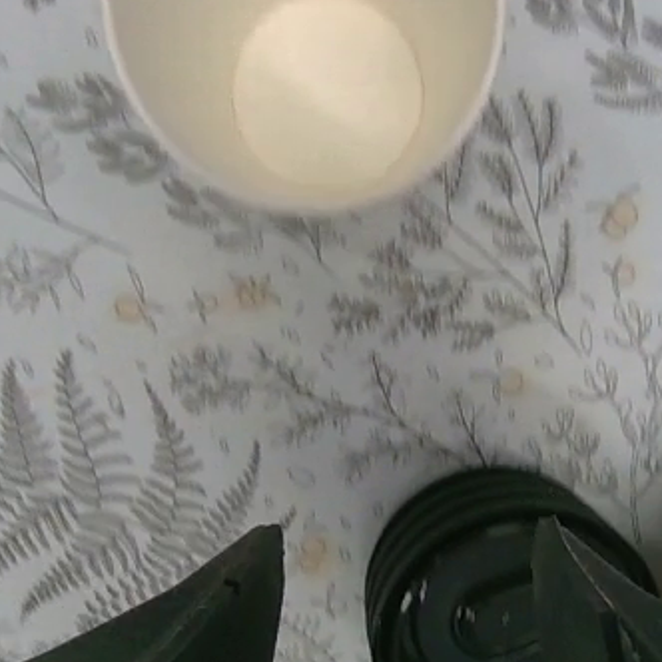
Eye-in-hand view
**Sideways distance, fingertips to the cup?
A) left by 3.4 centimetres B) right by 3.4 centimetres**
A

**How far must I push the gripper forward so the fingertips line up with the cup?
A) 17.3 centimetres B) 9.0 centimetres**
A

